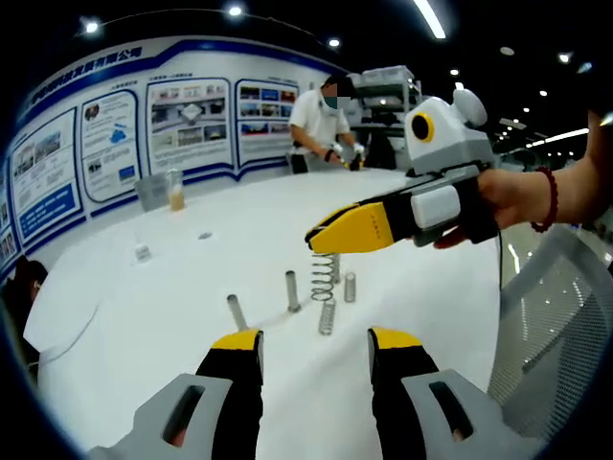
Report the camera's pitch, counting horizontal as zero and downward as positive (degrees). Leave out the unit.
23
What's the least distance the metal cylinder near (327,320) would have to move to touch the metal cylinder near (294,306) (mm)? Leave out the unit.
29
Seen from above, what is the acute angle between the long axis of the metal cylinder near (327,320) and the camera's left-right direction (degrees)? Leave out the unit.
78
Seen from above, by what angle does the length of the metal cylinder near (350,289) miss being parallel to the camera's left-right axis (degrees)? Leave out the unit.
80
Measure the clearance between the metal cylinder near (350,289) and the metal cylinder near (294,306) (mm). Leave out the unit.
61
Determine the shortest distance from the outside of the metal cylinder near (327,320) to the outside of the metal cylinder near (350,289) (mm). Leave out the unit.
16
